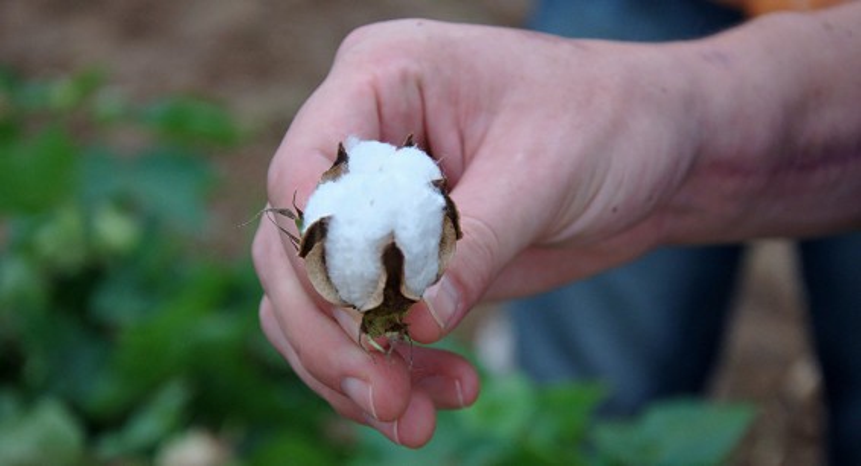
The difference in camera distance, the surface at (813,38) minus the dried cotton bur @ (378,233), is 14.2 cm.
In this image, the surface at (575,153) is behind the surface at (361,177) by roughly 7.8 cm.
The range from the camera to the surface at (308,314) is 51.0 cm.
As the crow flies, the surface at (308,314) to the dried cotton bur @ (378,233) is 6.8 cm.
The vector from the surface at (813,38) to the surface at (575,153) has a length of 11.4 cm.
